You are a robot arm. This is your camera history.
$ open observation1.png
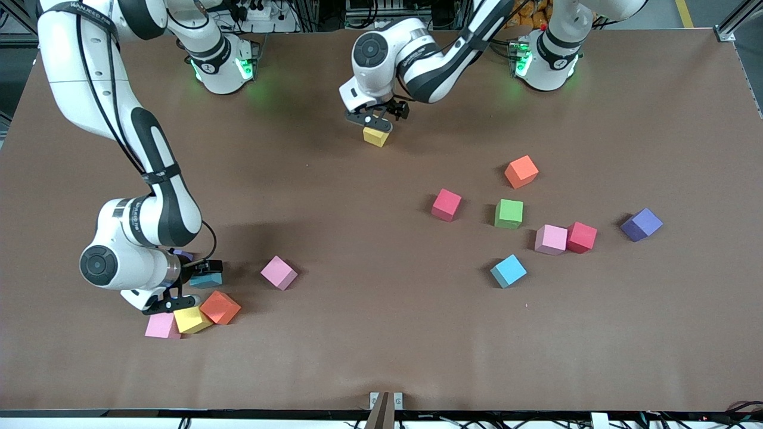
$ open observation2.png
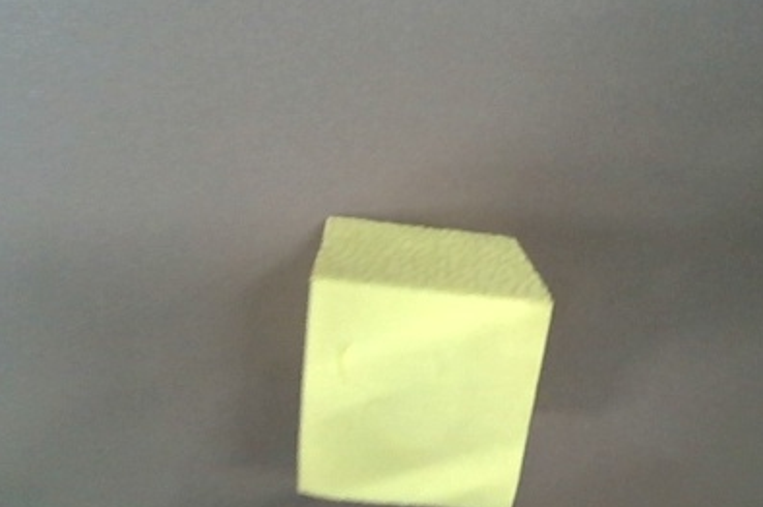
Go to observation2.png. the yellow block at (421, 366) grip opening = 5.9 centimeters
